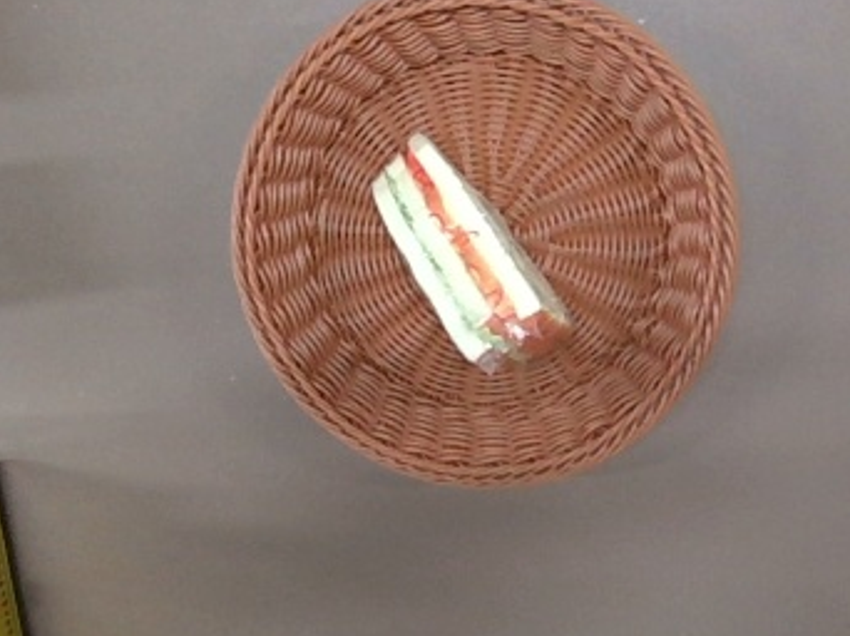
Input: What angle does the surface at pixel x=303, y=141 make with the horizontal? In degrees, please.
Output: 59 degrees
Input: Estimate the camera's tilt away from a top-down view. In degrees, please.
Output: 12 degrees
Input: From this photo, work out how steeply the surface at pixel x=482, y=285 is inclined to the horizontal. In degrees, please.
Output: 38 degrees
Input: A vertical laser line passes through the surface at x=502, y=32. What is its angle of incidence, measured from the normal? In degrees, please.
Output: 61 degrees
